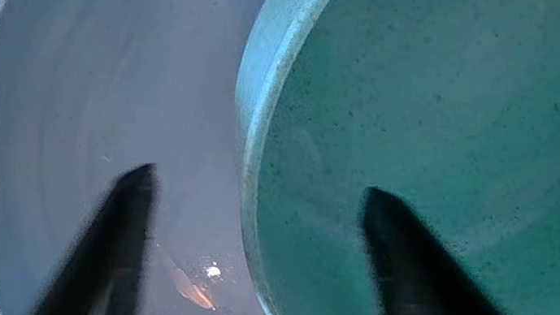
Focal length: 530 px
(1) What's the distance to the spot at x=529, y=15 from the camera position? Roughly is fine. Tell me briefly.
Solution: Close to 0.14m.
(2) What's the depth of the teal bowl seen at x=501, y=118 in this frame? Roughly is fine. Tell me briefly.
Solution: Estimated at 0.16m.
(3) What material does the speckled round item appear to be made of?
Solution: Glazed ceramic, apparently.
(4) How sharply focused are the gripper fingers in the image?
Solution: They are blurred and out of focus.
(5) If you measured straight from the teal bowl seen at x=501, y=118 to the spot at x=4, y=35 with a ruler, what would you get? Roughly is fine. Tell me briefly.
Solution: Estimated: 0.13m.
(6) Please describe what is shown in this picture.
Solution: A close-up view shows part of a speckled, teal-green round dish with a pale rim against a greyish surface, with two dark, blurred gripper fingers in the foreground.
